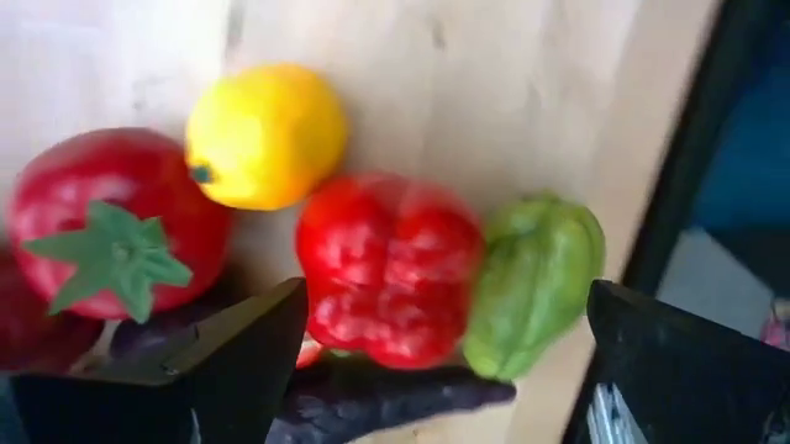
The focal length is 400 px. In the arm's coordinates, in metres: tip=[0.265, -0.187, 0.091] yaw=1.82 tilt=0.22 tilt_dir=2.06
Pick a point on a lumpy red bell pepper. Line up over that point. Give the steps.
Lumpy red bell pepper: pixel (386, 286)
Going straight down, the gripper lands at: (407, 253)
Offset right in the image ≈ -0.007 m
Offset up in the image ≈ -0.014 m
Image right, in the arm's axes = (cos(yaw), sin(yaw)) = (cos(1.82), sin(1.82)) = (-0.247, 0.969)
Image up, in the arm's axes = (-sin(yaw), cos(yaw)) = (-0.969, -0.247)
Move = offset right · image right + offset up · image up = -0.007 · (-0.247, 0.969) + (-0.014) · (-0.969, -0.247) = (0.015, -0.003) m
Goal = tip + move = (0.265, -0.187) + (0.015, -0.003) = (0.280, -0.190) m
Distance to move = √(0.015² + (-0.003)²) = 0.015 m
Lined up to begin with (within 0.02 m)? 0.015 < 0.02, so yes
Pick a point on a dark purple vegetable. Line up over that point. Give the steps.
Dark purple vegetable: pixel (395, 392)
Going straight down, the gripper lands at: (407, 253)
Offset right in the image ≈ 0.004 m
Offset up in the image ≈ -0.096 m
Image right, in the arm's axes = (cos(yaw), sin(yaw)) = (cos(1.82), sin(1.82)) = (-0.247, 0.969)
Image up, in the arm's axes = (-sin(yaw), cos(yaw)) = (-0.969, -0.247)
Move = offset right · image right + offset up · image up = 0.004 · (-0.247, 0.969) + (-0.096) · (-0.969, -0.247) = (0.092, 0.028) m
Goal = tip + move = (0.265, -0.187) + (0.092, 0.028) = (0.357, -0.159) m
Distance to move = √(0.092² + 0.028²) = 0.096 m
Lined up to begin with (within 0.02 m)? 0.096 ≥ 0.02, so no
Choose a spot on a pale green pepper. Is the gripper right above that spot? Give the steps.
Pale green pepper: pixel (535, 284)
Going straight down, the gripper lands at: (407, 253)
Offset right in the image ≈ 0.068 m
Offset up in the image ≈ -0.032 m
Image right, in the arm's axes = (cos(yaw), sin(yaw)) = (cos(1.82), sin(1.82)) = (-0.247, 0.969)
Image up, in the arm's axes = (-sin(yaw), cos(yaw)) = (-0.969, -0.247)
Move = offset right · image right + offset up · image up = 0.068 · (-0.247, 0.969) + (-0.032) · (-0.969, -0.247) = (0.014, 0.074) m
Goal = tip + move = (0.265, -0.187) + (0.014, 0.074) = (0.279, -0.113) m
Distance to move = √(0.014² + 0.074²) = 0.075 m
Lined up (within 0.02 m)? 0.075 ≥ 0.02, so no
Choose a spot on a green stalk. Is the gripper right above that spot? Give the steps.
Green stalk: pixel (111, 236)
Going straight down, the gripper lands at: (407, 253)
Offset right in the image ≈ -0.097 m
Offset up in the image ≈ 0.009 m
Image right, in the arm's axes = (cos(yaw), sin(yaw)) = (cos(1.82), sin(1.82)) = (-0.247, 0.969)
Image up, in the arm's axes = (-sin(yaw), cos(yaw)) = (-0.969, -0.247)
Move = offset right · image right + offset up · image up = -0.097 · (-0.247, 0.969) + 0.009 · (-0.969, -0.247) = (0.015, -0.096) m
Goal = tip + move = (0.265, -0.187) + (0.015, -0.096) = (0.280, -0.283) m
Distance to move = √(0.015² + (-0.096)²) = 0.097 m
Lined up (within 0.02 m)? 0.097 ≥ 0.02, so no
